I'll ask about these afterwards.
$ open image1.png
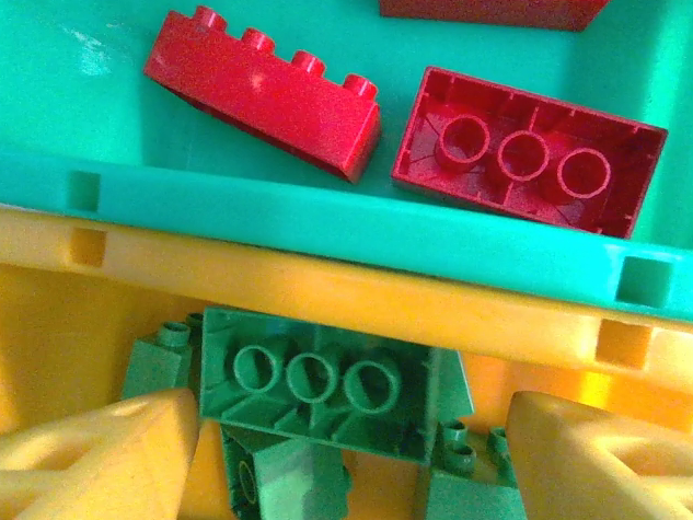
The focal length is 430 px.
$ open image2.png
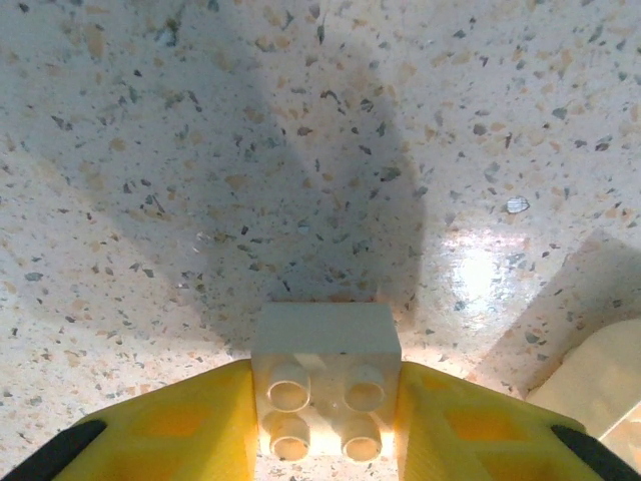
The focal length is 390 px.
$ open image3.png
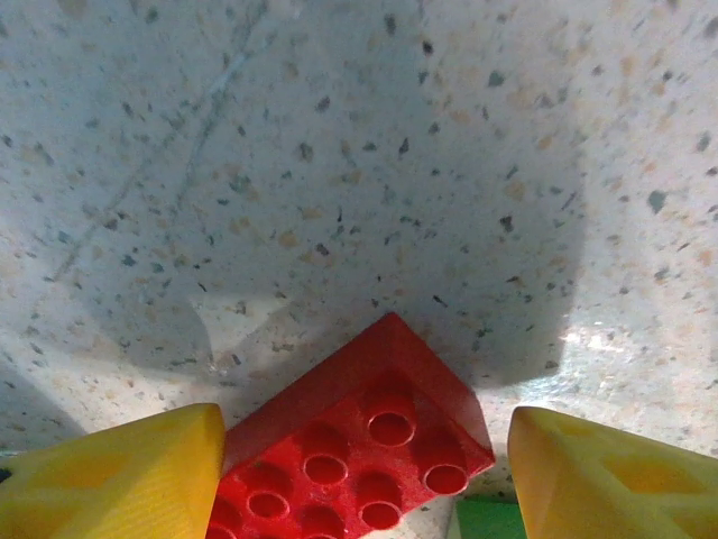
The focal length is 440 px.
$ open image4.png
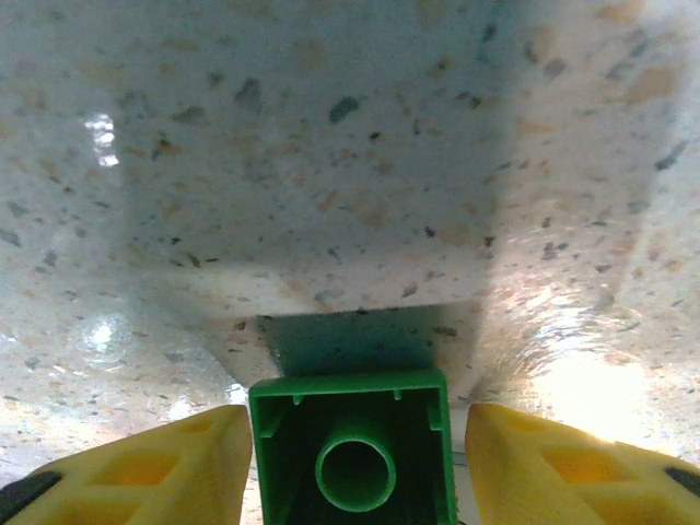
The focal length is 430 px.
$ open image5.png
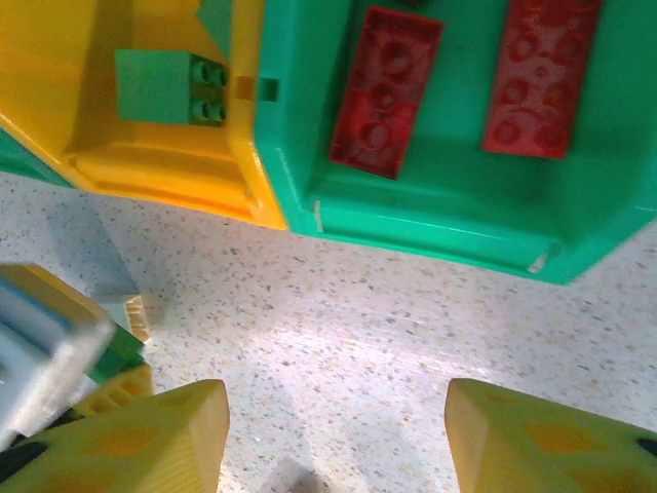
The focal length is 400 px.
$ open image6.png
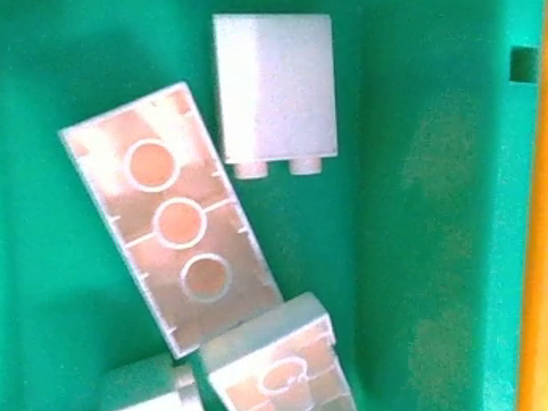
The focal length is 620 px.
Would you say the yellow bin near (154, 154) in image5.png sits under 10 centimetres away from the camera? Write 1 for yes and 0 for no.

0

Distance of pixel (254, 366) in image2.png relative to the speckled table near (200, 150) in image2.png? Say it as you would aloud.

five centimetres

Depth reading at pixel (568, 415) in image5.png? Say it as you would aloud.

seven centimetres

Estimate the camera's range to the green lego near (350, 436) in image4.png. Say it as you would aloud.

seven centimetres

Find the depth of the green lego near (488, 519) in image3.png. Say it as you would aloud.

eleven centimetres

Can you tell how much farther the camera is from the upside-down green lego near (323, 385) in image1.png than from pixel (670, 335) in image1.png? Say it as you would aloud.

four centimetres

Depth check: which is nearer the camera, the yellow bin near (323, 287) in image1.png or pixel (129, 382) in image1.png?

the yellow bin near (323, 287) in image1.png

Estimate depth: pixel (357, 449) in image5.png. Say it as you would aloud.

twenty-four centimetres

